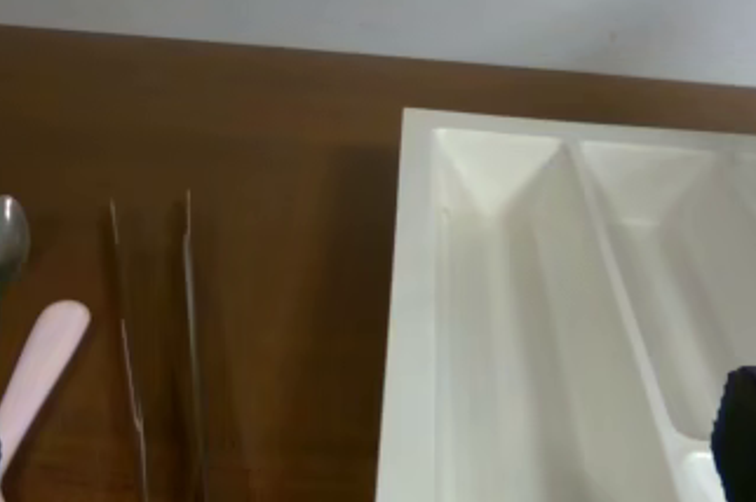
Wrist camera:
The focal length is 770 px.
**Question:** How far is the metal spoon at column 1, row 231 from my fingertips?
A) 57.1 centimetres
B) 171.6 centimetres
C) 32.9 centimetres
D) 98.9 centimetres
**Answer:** C

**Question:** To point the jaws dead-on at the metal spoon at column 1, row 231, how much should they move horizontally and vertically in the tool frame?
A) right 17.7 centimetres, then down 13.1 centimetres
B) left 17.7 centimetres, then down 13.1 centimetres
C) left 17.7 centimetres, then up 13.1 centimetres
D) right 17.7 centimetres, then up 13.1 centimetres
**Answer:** B

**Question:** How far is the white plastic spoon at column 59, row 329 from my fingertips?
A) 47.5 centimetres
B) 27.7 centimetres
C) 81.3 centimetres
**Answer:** B

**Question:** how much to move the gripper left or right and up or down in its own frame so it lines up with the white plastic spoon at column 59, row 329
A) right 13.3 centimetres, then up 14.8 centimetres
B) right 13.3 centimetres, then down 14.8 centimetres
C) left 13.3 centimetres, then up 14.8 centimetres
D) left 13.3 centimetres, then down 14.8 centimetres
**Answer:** D

